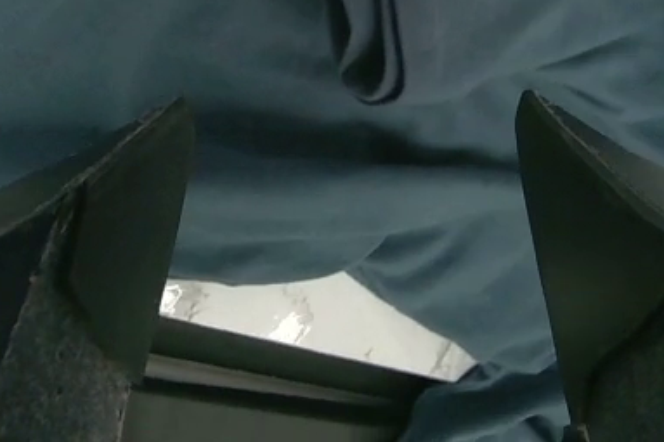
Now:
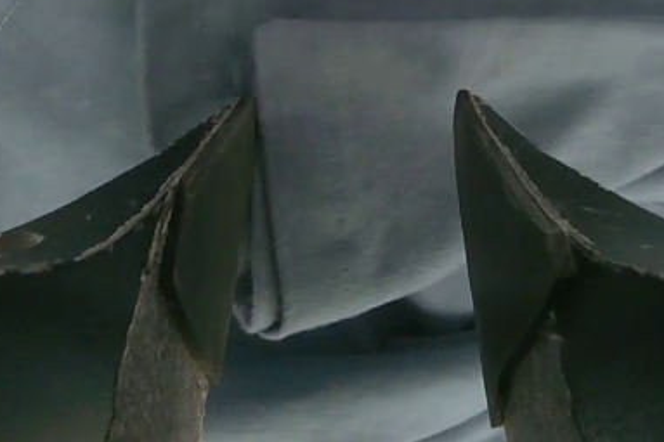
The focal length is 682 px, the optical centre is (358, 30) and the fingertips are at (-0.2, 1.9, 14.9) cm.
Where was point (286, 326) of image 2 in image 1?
[401, 95]
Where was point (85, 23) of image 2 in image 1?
out of view
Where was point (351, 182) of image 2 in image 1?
[435, 12]
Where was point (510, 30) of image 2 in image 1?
out of view
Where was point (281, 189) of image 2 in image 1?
[403, 5]
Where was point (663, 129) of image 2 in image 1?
[587, 26]
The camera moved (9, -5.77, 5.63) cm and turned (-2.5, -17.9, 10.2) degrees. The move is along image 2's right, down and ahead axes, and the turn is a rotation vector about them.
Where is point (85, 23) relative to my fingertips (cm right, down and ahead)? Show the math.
Same point in image 1: out of view, so can't triangulate
Depth ~ 14.4 cm
Right of the camera = (x - centre x) * depth / focal length = (85 - 358) * 14.4 / 682 = -5.8 cm
Down from the camera = (y - centre y) * depth / focal length = (23 - 30) * 14.4 / 682 = -0.1 cm
Offset = (right, down, depth) - fingertips = (-5.8, -0.1, 14.4) - (-0.2, 1.9, 14.9) = (-5.6, -2.0, -0.5) cm
Would closing now pinch that exact spot? no
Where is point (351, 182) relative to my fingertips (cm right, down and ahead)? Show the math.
Same point in image 1: (435, 12)
Lens distortion: small
Corrected for the turn = (435, 12) rotated by (2.5, 17.9, -10.2) degrees = (658, -56)
Parallax in x = 658 - 351 = 307 px
Pixels from centre = 658 - 358 = 300 px
Depth = (focal length * move right - pixels from centre * move ahead) / parallax = (682 * 9 - 300 * 5.63) / 307 = (6138 - 1689) / 307 = 4449 / 307 = 14.5 cm
Right of the camera = (x - centre x) * depth / focal length = (351 - 358) * 14.5 / 682 = -0.1 cm
Down from the camera = (y - centre y) * depth / focal length = (182 - 30) * 14.5 / 682 = 3.2 cm
Offset = (right, down, depth) - fingertips = (-0.1, 3.2, 14.5) - (-0.2, 1.9, 14.9) = (0.1, 1.3, -0.4) cm
Would closing now pinch that exact spot? yes
